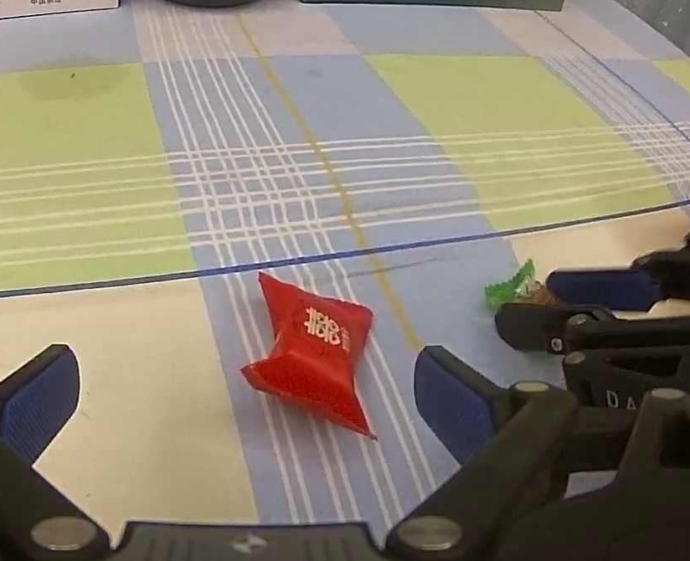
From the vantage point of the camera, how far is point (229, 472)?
0.649ft

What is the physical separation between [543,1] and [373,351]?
0.447 metres

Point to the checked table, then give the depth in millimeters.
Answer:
(13, 142), 283 millimeters

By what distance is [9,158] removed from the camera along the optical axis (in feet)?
0.897

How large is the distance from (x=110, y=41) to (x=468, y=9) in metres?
0.306

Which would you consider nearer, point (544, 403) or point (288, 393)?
point (544, 403)

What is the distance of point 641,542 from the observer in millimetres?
61

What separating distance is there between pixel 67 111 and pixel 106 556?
0.995 ft

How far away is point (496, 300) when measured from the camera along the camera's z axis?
0.266 m

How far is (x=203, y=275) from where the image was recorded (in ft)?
0.827

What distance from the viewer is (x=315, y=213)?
0.950 feet

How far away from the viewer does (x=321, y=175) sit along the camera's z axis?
1.012 feet

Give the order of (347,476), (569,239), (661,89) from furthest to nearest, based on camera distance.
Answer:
(661,89)
(569,239)
(347,476)

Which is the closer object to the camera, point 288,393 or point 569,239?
point 288,393

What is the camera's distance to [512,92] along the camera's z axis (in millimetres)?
408

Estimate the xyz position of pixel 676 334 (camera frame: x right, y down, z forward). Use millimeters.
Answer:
(104, 19, 177)

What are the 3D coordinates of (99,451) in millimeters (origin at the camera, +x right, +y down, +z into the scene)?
(-79, 59, 191)

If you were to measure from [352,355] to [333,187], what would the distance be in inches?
4.39

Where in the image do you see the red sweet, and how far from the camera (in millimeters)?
(315, 352), 204 millimeters
